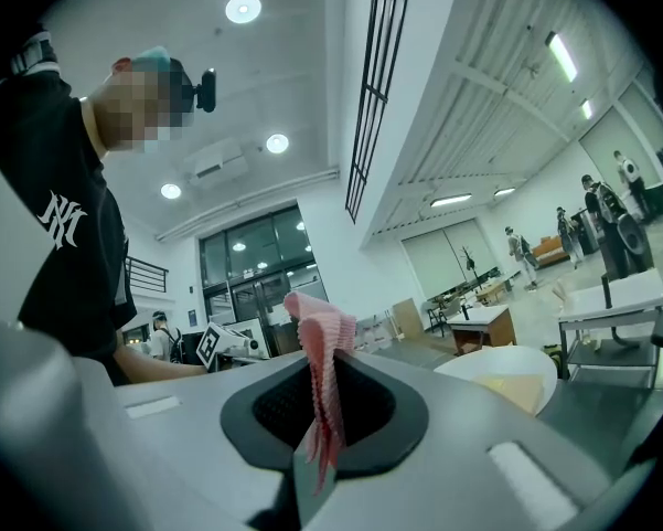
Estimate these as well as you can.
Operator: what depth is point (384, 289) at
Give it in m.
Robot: 4.218m
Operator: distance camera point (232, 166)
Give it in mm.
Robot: 3690mm
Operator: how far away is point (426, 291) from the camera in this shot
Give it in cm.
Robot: 432.0cm
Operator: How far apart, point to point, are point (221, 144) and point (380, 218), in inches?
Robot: 164.8in
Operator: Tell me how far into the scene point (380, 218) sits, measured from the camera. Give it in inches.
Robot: 124.2in
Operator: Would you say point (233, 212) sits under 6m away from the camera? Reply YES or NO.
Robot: YES
